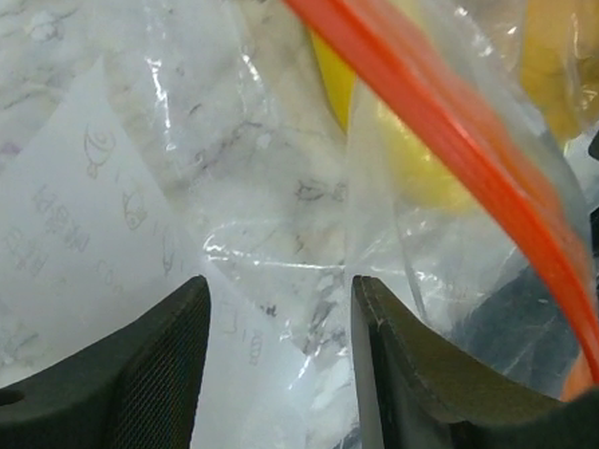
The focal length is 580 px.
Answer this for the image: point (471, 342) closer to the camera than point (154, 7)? no
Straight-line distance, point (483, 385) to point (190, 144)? Estimated: 4.8 inches.
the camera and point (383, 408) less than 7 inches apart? yes
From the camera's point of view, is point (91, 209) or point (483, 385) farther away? Point (91, 209) is deeper.
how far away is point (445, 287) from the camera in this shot I'd estimate 10.9 inches.
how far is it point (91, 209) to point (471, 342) Somewhere around 8.4 inches.
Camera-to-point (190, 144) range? Somewhere near 7.0 inches.
